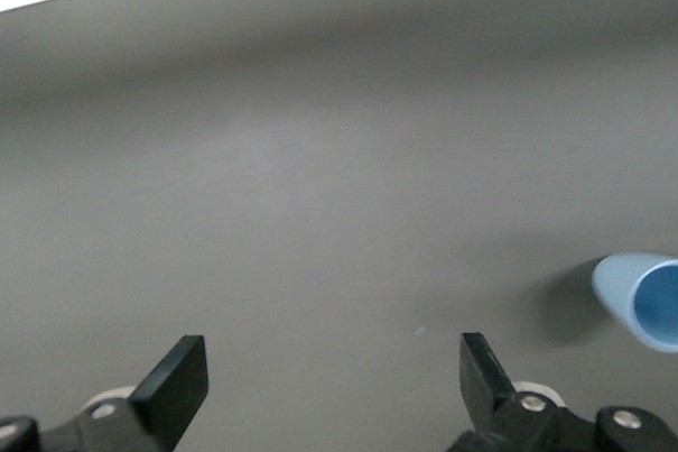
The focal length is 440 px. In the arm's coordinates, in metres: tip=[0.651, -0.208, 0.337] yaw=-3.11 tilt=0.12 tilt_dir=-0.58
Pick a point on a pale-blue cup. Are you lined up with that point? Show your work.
Pale-blue cup: pixel (666, 321)
Going straight down, the gripper lands at: (383, 245)
Offset right in the image ≈ 0.285 m
Offset up in the image ≈ -0.073 m
Image right, in the arm's axes = (cos(yaw), sin(yaw)) = (cos(-3.11), sin(-3.11)) = (-1.000, -0.032)
Image up, in the arm's axes = (-sin(yaw), cos(yaw)) = (0.032, -1.000)
Move = offset right × image right + offset up × image up = 0.285 × (-1.000, -0.032) + (-0.073) × (0.032, -1.000) = (-0.287, 0.064) m
Target = tip + move = (0.651, -0.208) + (-0.287, 0.064) = (0.364, -0.144) m
Length of the move = √((-0.287)² + 0.064²) = 0.294 m
Lined up (within 0.02 m)? 0.294 ≥ 0.02, so no
